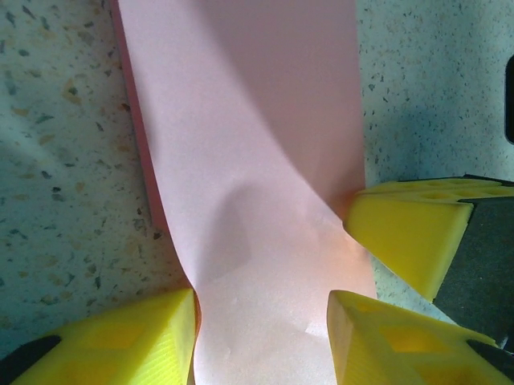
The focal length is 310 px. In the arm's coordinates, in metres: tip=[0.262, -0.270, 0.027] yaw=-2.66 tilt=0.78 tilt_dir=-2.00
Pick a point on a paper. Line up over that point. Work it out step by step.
Paper: pixel (249, 160)
Going straight down, the gripper lands at: (230, 291)
Gap right in the picture ~ 0.007 m
Gap up in the picture ~ 0.045 m
Picture right, in the arm's axes = (cos(yaw), sin(yaw)) = (cos(-2.66), sin(-2.66)) = (-0.886, -0.463)
Picture up, in the arm's axes = (-sin(yaw), cos(yaw)) = (0.463, -0.886)
Move = gap right * picture right + gap up * picture up = 0.007 * (-0.886, -0.463) + 0.045 * (0.463, -0.886) = (0.015, -0.043) m
Target = tip + move = (0.262, -0.270) + (0.015, -0.043) = (0.277, -0.313) m
Distance to move = sqrt(0.015**2 + (-0.043)**2) = 0.046 m
Lined up already (within 0.02 m)? 0.046 >= 0.02, so no
